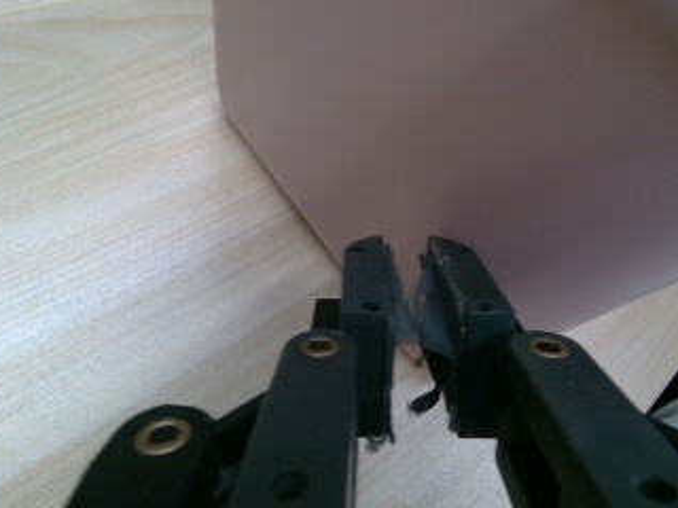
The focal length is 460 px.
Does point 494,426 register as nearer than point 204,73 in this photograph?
Yes

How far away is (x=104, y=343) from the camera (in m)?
0.137

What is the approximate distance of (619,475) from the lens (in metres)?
0.048

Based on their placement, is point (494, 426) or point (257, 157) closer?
point (494, 426)

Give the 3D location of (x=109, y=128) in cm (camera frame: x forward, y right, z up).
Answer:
(17.1, -8.4, 4.6)

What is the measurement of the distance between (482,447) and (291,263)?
0.088 m

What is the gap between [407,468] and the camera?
139 millimetres

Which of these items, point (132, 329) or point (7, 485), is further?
point (132, 329)

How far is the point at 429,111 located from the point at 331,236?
0.265ft

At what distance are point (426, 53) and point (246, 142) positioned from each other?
112 millimetres

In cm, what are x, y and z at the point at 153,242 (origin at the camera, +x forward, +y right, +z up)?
(15.5, -6.1, 0.4)

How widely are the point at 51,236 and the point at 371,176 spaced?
10.8cm

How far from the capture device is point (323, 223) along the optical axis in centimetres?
15.7

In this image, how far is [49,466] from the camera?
121mm

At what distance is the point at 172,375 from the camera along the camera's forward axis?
0.137m

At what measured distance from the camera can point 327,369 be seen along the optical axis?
69mm

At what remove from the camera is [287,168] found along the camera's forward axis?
0.518 feet
